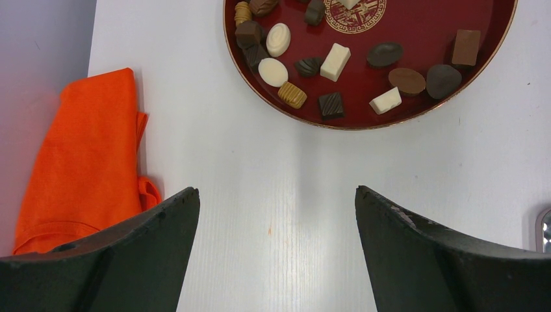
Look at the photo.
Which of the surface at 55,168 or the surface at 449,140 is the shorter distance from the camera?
The surface at 449,140.
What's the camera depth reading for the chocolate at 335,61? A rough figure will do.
Approximately 12 inches.
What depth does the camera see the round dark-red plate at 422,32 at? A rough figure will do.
Approximately 12 inches.
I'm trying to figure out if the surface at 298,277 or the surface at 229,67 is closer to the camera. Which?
The surface at 298,277.
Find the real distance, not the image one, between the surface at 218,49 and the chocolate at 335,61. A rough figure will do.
Approximately 6 inches.
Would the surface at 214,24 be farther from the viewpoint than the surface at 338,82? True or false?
True.
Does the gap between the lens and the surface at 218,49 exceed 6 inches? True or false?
True.
